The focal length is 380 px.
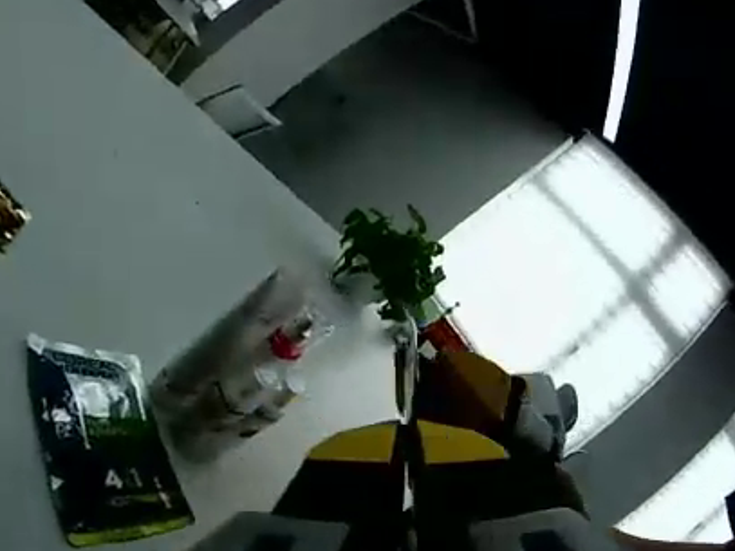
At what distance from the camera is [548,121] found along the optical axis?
8.745 feet

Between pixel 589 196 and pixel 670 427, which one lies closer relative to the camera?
pixel 670 427

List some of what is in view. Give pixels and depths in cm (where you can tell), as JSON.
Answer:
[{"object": "clear bottles", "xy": [242, 367]}, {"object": "potted plant", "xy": [390, 257], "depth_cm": 109.8}]

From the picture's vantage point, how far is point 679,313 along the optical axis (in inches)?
76.65

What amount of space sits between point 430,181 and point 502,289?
3.308 ft

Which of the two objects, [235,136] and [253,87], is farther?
[253,87]

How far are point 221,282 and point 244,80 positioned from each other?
2.67m

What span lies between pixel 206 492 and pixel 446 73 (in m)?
3.58

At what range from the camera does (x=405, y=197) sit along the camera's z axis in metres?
2.89

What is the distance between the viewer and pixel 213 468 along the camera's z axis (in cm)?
30.4

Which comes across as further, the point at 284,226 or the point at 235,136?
the point at 235,136

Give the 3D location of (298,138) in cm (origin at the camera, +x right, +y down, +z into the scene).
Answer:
(-66.4, -128.3, 339.2)

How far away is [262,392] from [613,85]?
2424 mm

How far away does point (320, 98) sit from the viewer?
3451 millimetres

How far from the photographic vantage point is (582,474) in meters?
1.90

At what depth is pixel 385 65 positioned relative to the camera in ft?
10.93

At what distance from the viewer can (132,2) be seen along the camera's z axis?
2063mm

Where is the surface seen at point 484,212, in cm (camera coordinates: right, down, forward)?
(85.9, -46.0, 267.3)
